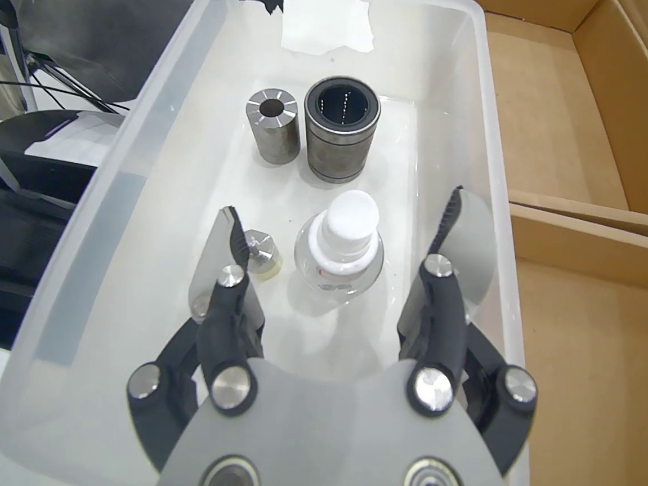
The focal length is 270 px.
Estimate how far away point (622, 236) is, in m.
0.159
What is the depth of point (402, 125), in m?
0.265
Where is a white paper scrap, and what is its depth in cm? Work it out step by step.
Pixel: (322, 21)
Endpoints: (282, 19), (370, 24)
Apparent span = √((370 - 282)² + (24 - 19)²) = 88 px
True span ≈ 7.2 cm
Distance = focal length × true span / apparent span = 270 × 7.2 / 88 = 22.1 cm
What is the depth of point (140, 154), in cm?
13.7
